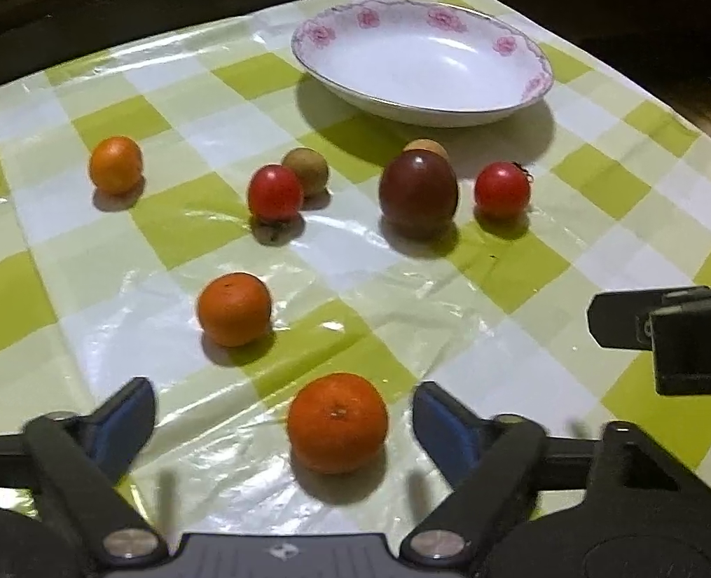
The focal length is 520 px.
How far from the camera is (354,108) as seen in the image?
13.46 inches

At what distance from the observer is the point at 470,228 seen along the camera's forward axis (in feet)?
0.890

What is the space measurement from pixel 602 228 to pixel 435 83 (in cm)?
16.4

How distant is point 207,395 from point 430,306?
105 mm

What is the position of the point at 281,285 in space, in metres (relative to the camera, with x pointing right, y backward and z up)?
(-0.034, -0.237, 0.002)

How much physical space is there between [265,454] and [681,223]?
28.3 cm

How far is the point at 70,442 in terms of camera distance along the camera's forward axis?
0.081 metres

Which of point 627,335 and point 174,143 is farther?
point 174,143

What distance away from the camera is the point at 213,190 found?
0.908ft

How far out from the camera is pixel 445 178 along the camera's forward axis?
0.249 meters

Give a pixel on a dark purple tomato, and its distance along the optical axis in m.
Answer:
(417,195), 0.245 m

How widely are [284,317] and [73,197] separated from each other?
149 millimetres

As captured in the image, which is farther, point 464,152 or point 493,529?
point 464,152

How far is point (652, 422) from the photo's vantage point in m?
0.201

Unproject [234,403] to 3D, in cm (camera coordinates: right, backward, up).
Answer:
(-4.6, -19.4, -4.5)

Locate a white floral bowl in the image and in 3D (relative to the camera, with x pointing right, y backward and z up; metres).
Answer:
(423, 65), at (0.056, -0.374, 0.170)

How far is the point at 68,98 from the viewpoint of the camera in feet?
1.073

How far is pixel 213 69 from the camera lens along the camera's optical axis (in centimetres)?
36.7

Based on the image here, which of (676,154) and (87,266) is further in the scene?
(676,154)
